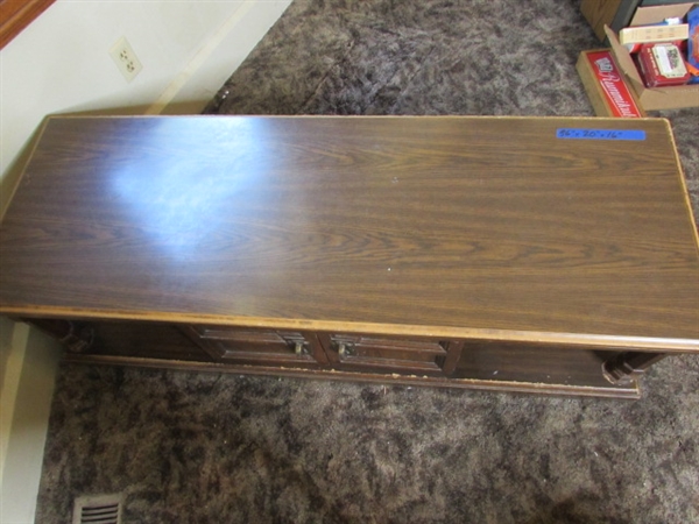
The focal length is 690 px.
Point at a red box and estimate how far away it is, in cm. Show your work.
Location: (662, 65)
Opposite edges: (639, 51), (689, 80)
Apparent size = sqrt((689 - 639)^2 + (80 - 51)^2) = 58 px
Physical size ≈ 17.1 cm
Distance = focal length * physical size / apparent size = 690 * 17.1 / 58 = 203.4 cm
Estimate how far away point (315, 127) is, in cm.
161.5
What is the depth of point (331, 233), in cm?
147.8
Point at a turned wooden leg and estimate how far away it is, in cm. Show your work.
Location: (629, 366)
Opposite edges: (604, 374), (666, 354)
Apparent size = sqrt((666 - 604)^2 + (374 - 354)^2) = 65 px
Physical size ≈ 15.2 cm
Distance = focal length * physical size / apparent size = 690 * 15.2 / 65 = 161.4 cm
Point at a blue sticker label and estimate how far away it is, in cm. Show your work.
Location: (600, 134)
Opposite edges: (556, 133), (644, 134)
Apparent size = sqrt((644 - 556)^2 + (134 - 133)^2) = 88 px
Physical size ≈ 19.9 cm
Distance = focal length * physical size / apparent size = 690 * 19.9 / 88 = 156.0 cm
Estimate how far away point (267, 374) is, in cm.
176.7
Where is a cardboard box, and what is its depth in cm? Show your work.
Location: (607, 85)
Opposite edges: (583, 51), (629, 117)
Apparent size = sqrt((629 - 583)^2 + (117 - 51)^2) = 80 px
Physical size ≈ 24.4 cm
Distance = focal length * physical size / apparent size = 690 * 24.4 / 80 = 210.4 cm
